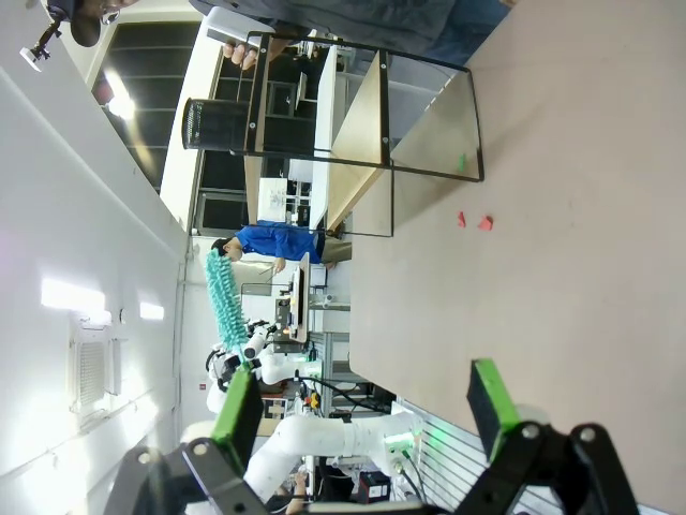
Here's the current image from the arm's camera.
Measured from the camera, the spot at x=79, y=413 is 227.5 cm away.
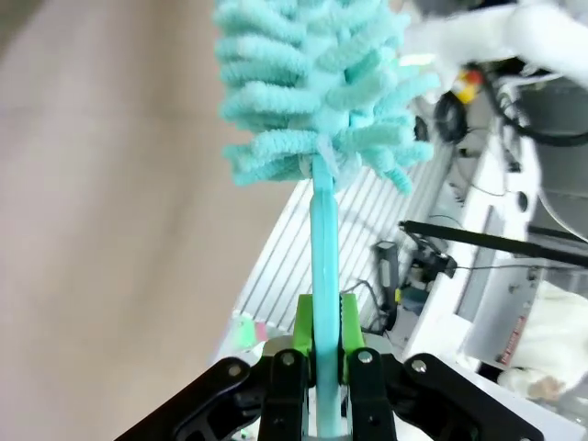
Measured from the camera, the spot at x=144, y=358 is 34.4 cm away.
